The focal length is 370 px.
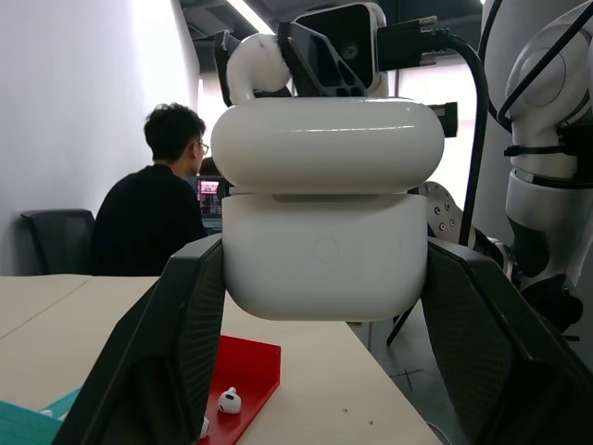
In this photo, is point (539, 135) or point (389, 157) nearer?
point (389, 157)

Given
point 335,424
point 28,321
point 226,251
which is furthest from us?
point 28,321

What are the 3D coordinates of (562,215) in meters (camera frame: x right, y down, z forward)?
(0.224, -0.007, 0.300)

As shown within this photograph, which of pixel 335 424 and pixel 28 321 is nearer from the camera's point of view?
pixel 335 424

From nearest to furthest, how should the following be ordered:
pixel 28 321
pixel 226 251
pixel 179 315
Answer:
pixel 179 315 < pixel 226 251 < pixel 28 321

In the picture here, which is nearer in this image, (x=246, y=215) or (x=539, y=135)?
(x=246, y=215)

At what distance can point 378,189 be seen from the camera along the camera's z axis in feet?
0.265

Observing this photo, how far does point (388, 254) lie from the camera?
8.4 centimetres

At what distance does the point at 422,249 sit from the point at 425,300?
14 millimetres

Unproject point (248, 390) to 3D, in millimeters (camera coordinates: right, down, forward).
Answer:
(-41, 148, 321)

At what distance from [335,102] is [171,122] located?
41.64 inches

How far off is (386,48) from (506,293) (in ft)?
0.530

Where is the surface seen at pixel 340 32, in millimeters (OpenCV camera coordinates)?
(24, -102, 193)

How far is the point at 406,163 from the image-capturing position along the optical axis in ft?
0.249

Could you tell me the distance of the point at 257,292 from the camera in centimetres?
8.6

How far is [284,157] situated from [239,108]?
0.015 m

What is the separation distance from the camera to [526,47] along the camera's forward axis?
290 mm

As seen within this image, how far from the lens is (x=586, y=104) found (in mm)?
260

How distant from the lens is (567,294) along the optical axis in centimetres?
32.6

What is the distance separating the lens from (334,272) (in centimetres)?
8.4

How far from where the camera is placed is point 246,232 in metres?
0.086
